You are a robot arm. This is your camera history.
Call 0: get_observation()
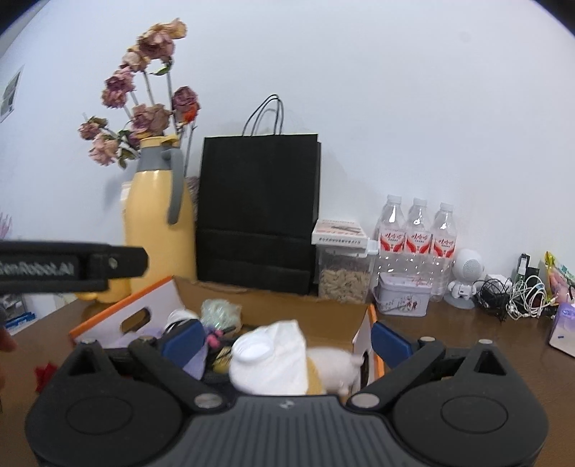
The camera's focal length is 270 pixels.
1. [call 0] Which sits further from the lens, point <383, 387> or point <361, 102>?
point <361, 102>
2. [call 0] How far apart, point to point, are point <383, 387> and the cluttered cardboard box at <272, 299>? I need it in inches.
13.1 inches
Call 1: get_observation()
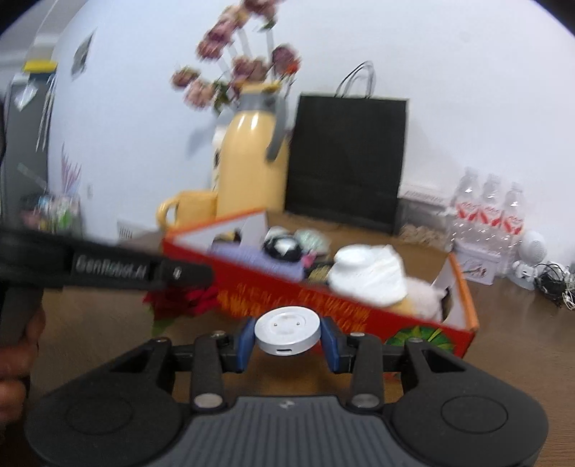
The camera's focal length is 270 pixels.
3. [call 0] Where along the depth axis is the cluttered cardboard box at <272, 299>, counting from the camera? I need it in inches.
15.3 inches
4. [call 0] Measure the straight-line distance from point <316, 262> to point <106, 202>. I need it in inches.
28.0 inches
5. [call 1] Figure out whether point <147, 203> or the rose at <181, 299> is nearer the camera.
the rose at <181, 299>
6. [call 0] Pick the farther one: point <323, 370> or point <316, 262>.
point <316, 262>
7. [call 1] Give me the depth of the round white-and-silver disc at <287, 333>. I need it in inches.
5.1 inches
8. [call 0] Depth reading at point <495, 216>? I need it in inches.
20.2 inches
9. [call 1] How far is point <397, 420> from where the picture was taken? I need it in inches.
1.9 inches
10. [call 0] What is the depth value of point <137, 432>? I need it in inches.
1.5 inches
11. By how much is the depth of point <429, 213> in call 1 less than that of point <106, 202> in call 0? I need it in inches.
10.5 inches
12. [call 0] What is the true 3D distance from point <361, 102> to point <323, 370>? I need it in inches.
21.9 inches
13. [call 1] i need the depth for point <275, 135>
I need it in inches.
16.5 inches
